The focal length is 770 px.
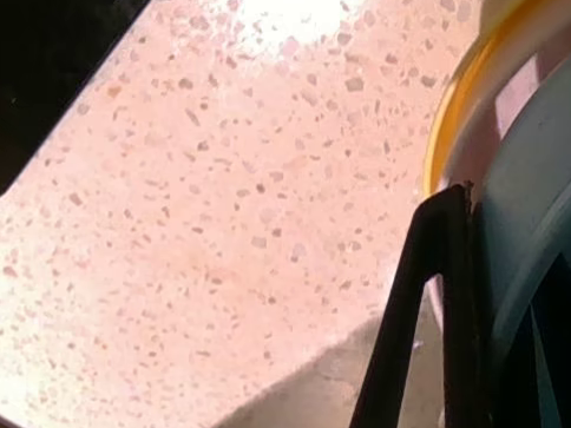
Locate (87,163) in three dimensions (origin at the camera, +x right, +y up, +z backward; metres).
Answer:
(-0.055, 0.014, -0.230)

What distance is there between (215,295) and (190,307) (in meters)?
0.011

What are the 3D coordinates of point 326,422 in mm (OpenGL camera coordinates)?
(15, -75, -273)

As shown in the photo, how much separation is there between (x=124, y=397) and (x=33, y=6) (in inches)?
5.75

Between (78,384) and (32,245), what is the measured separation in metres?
0.064

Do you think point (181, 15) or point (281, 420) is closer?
point (181, 15)

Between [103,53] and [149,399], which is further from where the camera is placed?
[149,399]

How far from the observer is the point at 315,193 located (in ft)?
0.719

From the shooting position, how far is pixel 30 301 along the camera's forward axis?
0.268m

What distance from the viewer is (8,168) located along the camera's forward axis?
23.6 cm

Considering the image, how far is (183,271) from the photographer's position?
0.810 feet

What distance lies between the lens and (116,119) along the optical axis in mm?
220

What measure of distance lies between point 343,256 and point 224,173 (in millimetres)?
42

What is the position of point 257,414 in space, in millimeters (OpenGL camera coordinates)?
(-9, -72, -279)

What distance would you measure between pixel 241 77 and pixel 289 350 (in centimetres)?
9.6

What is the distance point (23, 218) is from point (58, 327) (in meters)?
0.045

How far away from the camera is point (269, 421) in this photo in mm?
280

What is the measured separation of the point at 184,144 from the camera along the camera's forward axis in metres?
0.220

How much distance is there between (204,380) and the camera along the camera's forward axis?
0.902ft

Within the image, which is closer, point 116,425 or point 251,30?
point 251,30

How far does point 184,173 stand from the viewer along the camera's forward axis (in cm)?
22.6
